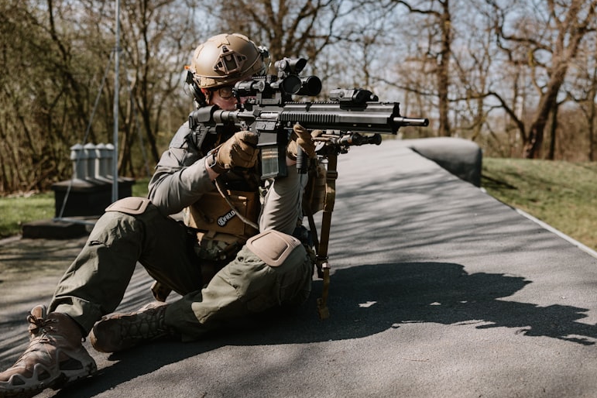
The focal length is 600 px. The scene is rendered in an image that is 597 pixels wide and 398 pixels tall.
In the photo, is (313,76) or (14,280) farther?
(14,280)

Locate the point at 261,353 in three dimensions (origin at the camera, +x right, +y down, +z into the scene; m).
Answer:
(-0.15, 0.61, 2.37)

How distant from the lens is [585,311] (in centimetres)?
241

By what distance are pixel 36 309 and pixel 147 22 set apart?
1580 cm

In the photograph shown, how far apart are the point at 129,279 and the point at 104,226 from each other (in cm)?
23

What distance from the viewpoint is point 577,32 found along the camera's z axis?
15585 millimetres

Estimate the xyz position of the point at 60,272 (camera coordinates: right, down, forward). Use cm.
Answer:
(-232, 72, 588)

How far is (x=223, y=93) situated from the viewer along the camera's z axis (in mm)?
2845

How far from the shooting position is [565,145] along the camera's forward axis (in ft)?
92.6

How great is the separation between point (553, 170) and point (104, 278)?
38.8 ft

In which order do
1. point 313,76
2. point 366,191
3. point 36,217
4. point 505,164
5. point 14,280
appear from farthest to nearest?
point 505,164 > point 36,217 > point 366,191 > point 14,280 > point 313,76

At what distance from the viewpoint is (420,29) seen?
56.7 feet

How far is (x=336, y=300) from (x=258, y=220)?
1.88 feet

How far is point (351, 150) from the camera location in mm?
12645

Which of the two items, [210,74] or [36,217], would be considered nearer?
[210,74]

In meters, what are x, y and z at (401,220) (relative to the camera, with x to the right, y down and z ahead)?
(0.85, 0.18, 4.89)

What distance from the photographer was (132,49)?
16.9m

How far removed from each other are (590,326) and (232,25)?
1447 cm

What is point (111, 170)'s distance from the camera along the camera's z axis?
9685mm

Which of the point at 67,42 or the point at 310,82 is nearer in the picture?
the point at 310,82

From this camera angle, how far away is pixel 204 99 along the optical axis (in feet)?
9.52

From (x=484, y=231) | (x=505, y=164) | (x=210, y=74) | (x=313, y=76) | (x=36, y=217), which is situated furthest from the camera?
(x=505, y=164)

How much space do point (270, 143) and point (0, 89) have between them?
13595 millimetres
